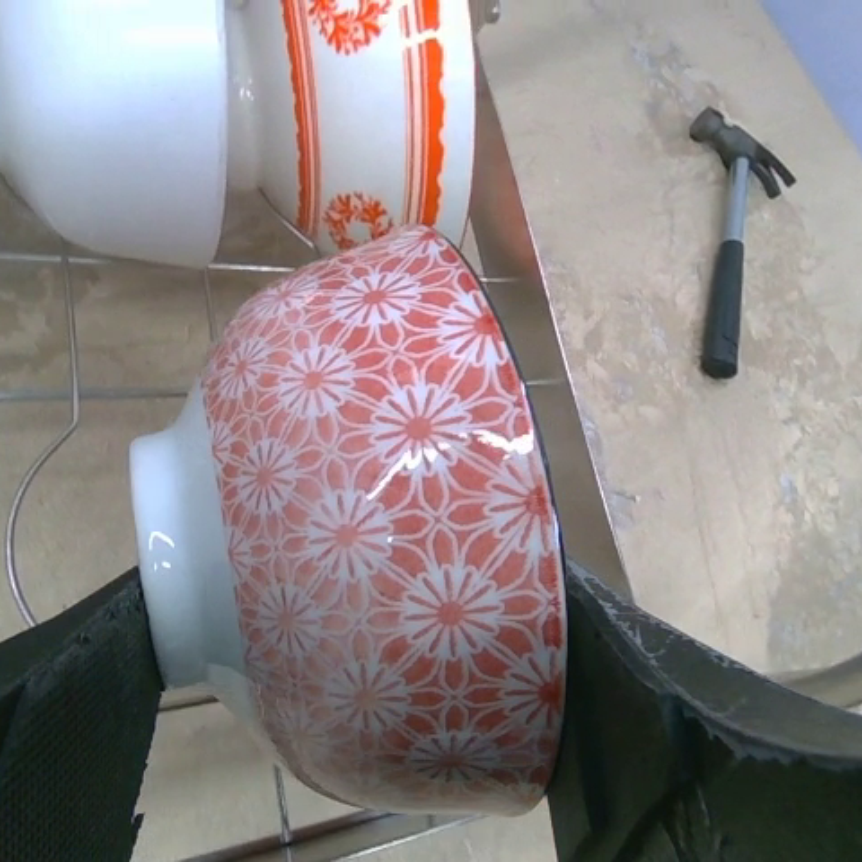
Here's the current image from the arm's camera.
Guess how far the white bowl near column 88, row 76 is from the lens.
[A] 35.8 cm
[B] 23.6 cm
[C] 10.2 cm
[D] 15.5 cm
D
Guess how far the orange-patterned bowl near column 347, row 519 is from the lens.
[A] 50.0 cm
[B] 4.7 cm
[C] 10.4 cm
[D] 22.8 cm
C
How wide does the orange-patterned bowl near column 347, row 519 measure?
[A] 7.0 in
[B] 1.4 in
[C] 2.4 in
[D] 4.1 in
C
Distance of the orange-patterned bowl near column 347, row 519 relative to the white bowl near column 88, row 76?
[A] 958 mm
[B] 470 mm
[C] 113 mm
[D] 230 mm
C
